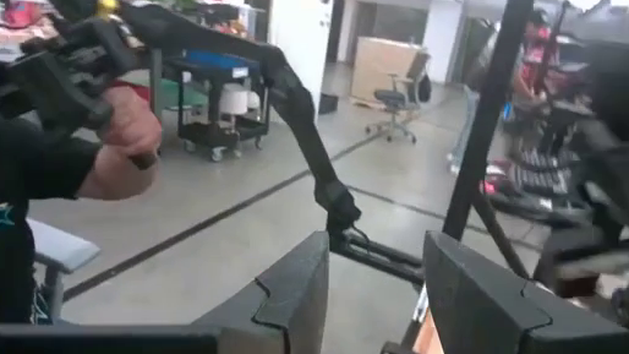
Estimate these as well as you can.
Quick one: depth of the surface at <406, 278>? Somewhere near 83 centimeters.
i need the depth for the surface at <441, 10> Somewhere near 516 centimeters.
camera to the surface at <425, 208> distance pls Roughly 321 centimeters.
